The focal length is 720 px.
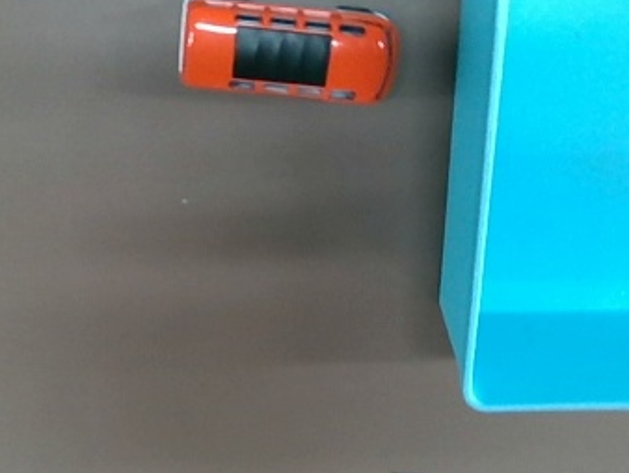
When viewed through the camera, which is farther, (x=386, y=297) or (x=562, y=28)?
(x=386, y=297)

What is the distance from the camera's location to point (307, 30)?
1.257 ft

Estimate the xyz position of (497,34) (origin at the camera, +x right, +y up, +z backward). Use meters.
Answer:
(0.083, 0.092, -0.339)

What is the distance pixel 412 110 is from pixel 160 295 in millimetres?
204

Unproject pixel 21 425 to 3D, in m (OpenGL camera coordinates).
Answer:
(-0.217, -0.140, -0.512)

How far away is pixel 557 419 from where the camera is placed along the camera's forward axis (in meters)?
0.539

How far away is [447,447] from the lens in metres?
0.542

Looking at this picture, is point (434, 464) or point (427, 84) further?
point (434, 464)

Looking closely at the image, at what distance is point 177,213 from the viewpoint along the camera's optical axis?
464mm

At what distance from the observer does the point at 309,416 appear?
52.5 cm

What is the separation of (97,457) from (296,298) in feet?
0.647

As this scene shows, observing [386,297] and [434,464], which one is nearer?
[386,297]

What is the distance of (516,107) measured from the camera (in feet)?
1.501

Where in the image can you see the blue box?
[469, 192]

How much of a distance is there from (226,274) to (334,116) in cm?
12.6

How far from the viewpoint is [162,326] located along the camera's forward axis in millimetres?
491

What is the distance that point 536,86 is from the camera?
0.454 meters

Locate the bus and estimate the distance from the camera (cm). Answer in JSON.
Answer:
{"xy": [287, 49], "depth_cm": 38.4}

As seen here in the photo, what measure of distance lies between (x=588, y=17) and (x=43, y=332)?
0.404 metres
